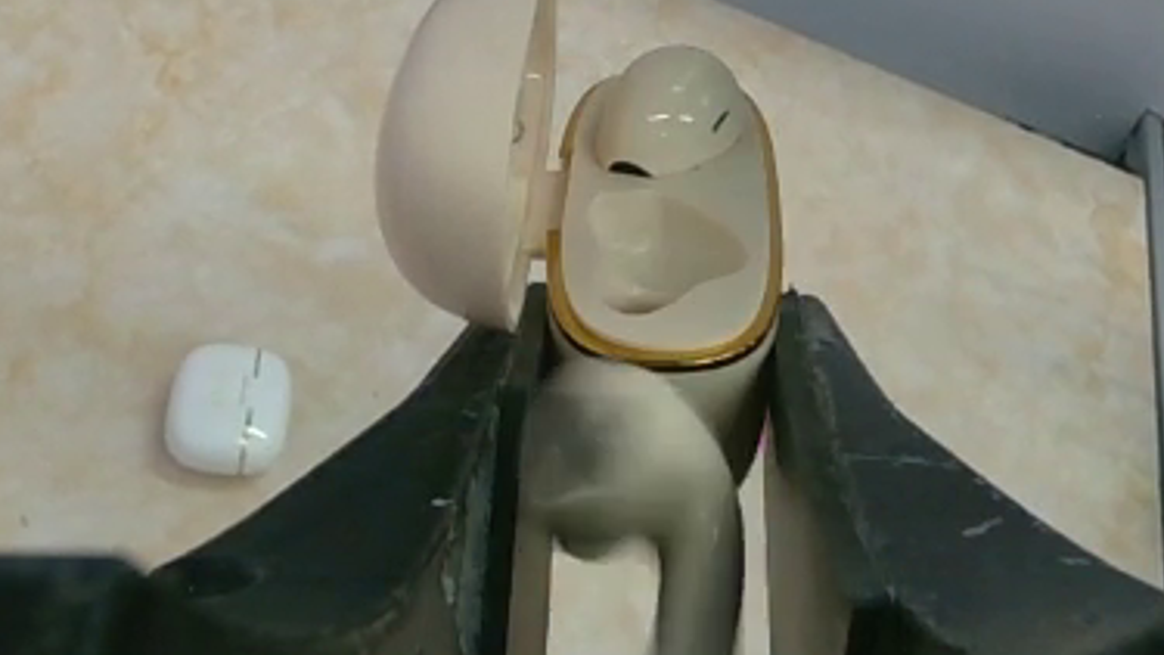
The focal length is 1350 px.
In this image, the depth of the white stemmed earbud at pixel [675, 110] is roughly 14 cm.
